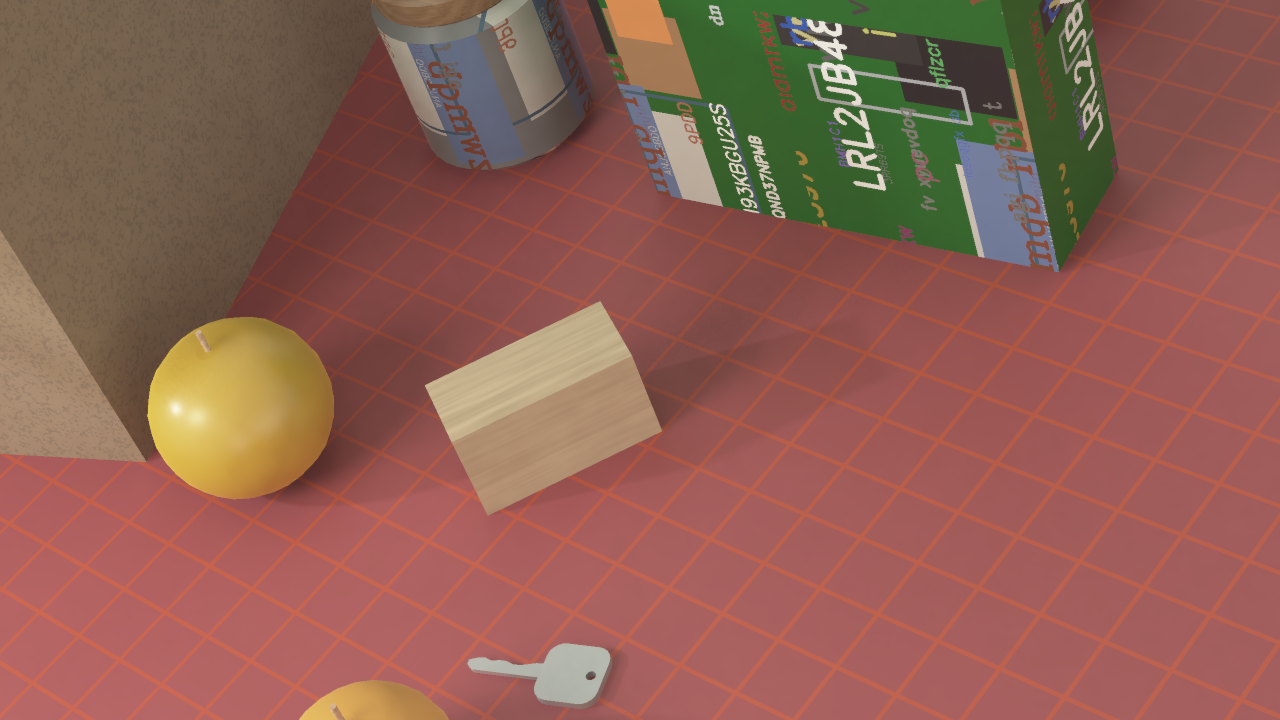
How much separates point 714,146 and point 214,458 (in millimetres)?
244

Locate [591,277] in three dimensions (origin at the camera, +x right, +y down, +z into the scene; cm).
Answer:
(-2.1, -3.5, 103.6)

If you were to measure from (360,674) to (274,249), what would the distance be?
264mm

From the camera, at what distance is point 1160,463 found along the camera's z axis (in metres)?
0.881

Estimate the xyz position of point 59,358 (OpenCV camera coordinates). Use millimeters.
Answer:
(-238, -1, 993)

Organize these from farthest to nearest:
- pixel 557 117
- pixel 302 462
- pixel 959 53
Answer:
pixel 557 117 > pixel 302 462 > pixel 959 53

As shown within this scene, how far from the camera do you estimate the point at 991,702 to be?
0.829m

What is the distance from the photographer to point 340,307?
1.068 m

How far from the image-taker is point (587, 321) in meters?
0.951

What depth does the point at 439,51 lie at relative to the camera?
104.9 centimetres

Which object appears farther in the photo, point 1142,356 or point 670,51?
point 670,51

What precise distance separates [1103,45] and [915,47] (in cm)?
17.3

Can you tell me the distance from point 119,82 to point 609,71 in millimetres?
239

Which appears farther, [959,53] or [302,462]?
[302,462]

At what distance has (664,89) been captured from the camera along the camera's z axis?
100.3 centimetres

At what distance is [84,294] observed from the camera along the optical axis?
98.9cm

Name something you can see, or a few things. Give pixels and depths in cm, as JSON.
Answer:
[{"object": "key", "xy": [559, 674], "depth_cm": 88.6}]

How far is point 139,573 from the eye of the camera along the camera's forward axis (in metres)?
0.987
